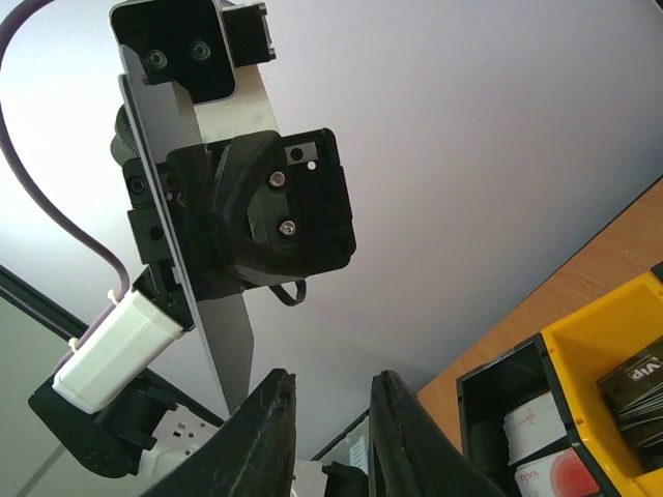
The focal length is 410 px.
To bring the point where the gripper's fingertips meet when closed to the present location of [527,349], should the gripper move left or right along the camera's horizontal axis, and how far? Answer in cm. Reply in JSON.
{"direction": "right", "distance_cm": 21.9}

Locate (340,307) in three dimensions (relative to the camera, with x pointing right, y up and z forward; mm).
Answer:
(16, -108, 724)

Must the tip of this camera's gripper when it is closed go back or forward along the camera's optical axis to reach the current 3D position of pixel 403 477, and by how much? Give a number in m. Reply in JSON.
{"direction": "back", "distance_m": 0.040}

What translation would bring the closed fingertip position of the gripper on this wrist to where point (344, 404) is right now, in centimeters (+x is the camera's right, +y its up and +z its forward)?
(2.4, -27.4, 68.9)

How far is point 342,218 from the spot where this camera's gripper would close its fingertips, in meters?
0.115

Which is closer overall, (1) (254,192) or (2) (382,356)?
(1) (254,192)

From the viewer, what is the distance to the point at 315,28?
23.22 inches

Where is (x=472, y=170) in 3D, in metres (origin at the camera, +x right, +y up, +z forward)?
(0.226, 0.122, 0.646)

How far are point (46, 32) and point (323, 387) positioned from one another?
71.9cm

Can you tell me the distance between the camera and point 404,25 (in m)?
0.586

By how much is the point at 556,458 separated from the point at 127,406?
439 mm

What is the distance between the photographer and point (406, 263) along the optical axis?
0.695m

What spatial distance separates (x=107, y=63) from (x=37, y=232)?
30.3cm

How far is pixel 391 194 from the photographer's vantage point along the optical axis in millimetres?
661

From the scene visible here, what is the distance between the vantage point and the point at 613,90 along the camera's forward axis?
604mm

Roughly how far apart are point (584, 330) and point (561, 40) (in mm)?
428

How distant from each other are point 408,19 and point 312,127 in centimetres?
20.9

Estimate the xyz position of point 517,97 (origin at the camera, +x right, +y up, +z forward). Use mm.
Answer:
(283, 226, 611)

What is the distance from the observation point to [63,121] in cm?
59.4

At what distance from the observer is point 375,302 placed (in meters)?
0.718

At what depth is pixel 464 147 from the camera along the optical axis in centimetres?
63.6

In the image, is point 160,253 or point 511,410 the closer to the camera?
point 160,253

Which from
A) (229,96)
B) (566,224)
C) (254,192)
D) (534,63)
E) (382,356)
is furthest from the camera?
(382,356)

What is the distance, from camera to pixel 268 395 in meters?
0.074

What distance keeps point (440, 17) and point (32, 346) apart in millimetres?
899

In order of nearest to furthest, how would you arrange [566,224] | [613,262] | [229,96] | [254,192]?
[254,192] → [229,96] → [613,262] → [566,224]

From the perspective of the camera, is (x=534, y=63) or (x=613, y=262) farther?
(x=534, y=63)
